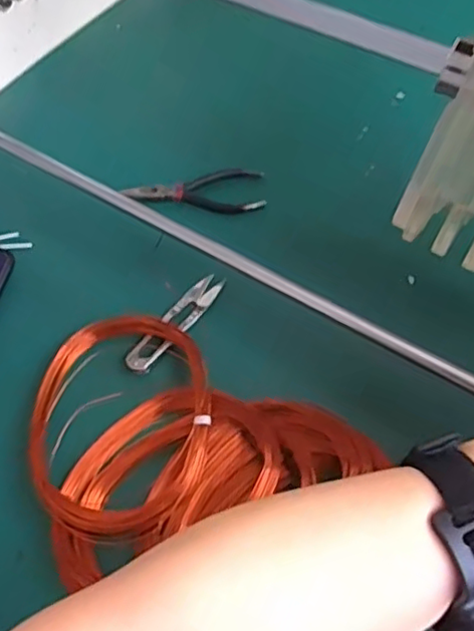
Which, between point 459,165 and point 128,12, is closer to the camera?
point 459,165

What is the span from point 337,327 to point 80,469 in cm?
22.0

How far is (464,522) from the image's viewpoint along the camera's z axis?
0.245m

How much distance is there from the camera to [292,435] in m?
0.401

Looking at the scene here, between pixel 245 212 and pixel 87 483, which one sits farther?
pixel 245 212

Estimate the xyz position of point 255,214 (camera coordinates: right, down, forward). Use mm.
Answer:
(15, -88, 541)

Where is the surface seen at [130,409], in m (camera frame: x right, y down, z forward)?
(-0.075, 0.066, 0.431)

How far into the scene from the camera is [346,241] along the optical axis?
526 millimetres

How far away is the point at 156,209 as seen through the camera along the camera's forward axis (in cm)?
54.1

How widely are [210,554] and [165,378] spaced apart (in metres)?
0.235

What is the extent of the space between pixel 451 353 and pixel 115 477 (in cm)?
26.0

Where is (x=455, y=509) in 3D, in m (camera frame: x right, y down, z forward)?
(0.084, 0.075, 0.248)

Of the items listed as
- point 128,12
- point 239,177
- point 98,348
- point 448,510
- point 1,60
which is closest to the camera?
point 448,510

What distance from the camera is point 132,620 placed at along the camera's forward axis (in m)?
0.202

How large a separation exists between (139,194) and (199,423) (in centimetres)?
22.9

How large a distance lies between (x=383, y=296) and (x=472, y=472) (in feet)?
0.862

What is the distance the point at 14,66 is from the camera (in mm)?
639

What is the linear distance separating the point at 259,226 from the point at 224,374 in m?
0.153

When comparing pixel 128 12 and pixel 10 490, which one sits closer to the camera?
pixel 10 490

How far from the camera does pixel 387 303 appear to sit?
19.92 inches

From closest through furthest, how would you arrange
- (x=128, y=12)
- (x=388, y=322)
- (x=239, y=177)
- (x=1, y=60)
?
(x=388, y=322) → (x=239, y=177) → (x=1, y=60) → (x=128, y=12)

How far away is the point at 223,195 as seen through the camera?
55.2cm

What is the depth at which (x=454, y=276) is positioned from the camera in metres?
0.484
